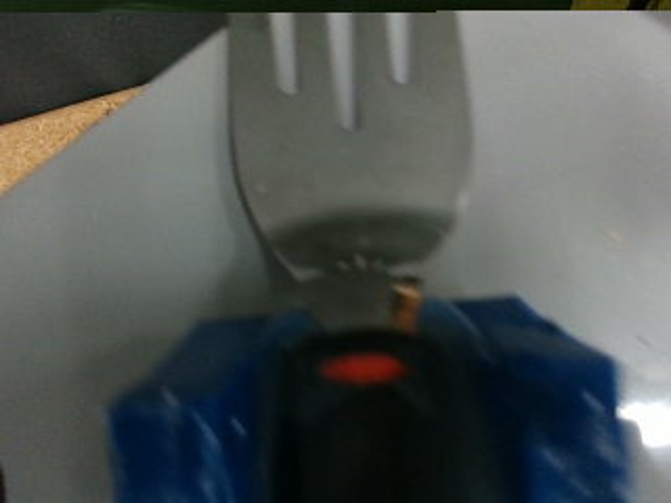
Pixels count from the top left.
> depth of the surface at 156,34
364 mm
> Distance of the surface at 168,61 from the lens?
390 mm
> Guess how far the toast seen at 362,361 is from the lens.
I can't find the toast in this picture.
